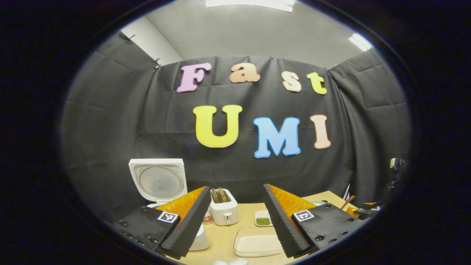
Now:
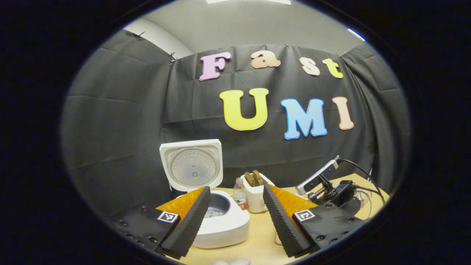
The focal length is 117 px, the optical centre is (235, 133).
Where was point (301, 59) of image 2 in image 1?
[283, 73]
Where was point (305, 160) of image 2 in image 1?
[275, 178]
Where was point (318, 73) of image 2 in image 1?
[299, 88]
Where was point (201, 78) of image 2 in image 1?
[178, 89]
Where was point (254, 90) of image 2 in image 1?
[228, 107]
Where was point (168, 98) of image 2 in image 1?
[146, 107]
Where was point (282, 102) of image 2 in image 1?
[255, 121]
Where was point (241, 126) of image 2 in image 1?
[212, 143]
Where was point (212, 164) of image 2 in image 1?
[176, 181]
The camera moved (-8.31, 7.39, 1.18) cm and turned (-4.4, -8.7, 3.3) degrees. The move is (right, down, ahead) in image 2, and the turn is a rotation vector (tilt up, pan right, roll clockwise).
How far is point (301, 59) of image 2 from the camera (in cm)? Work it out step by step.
Match in image 1: (283, 73)
Lens distortion: too large to triangulate
Depth by eye ≈ 75.2 cm
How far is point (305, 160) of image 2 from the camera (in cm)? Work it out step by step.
Match in image 1: (275, 178)
Lens distortion: too large to triangulate
Depth by eye ≈ 73.4 cm
